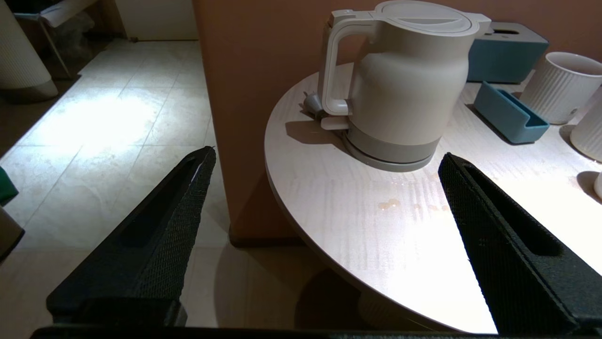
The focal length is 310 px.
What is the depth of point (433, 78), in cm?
32.2
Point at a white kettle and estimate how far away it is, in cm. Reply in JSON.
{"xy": [405, 80], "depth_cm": 32.6}
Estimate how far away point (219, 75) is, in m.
0.626
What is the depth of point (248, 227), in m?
1.029
